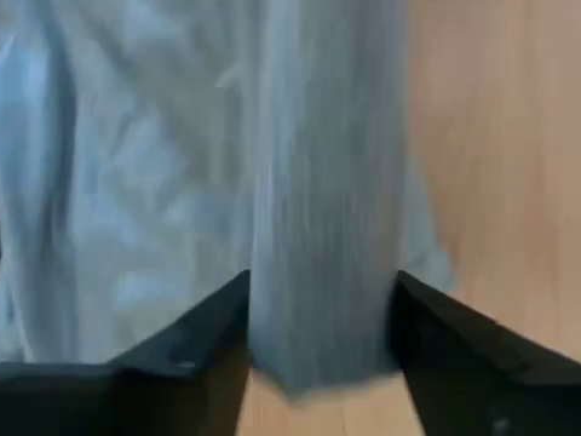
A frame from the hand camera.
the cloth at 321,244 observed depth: 82 mm.
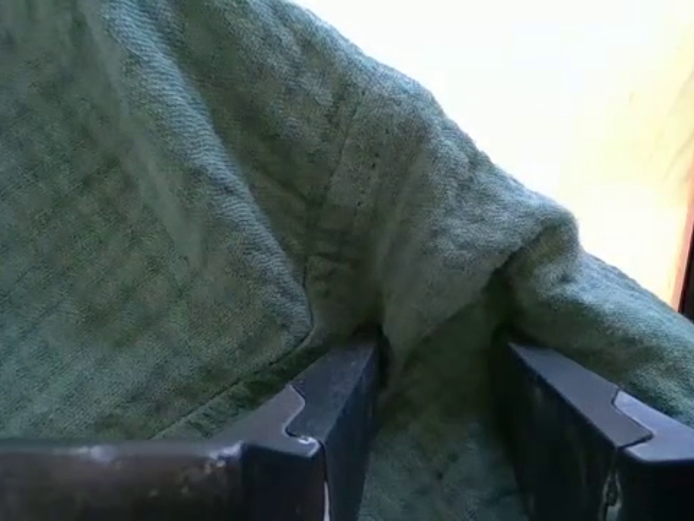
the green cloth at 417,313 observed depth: 93 mm.
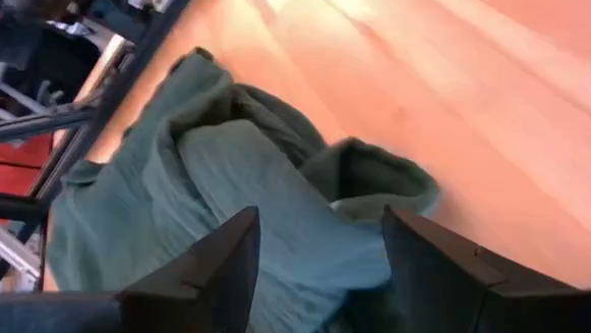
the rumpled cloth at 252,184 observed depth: 161 mm.
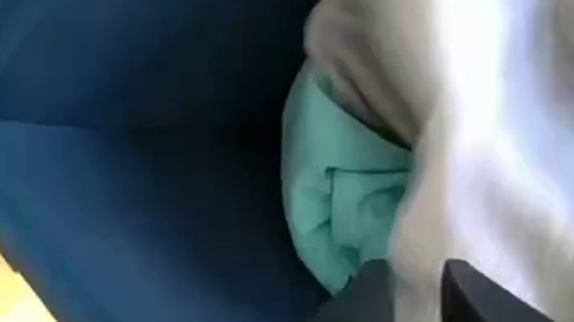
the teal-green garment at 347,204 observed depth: 186 mm.
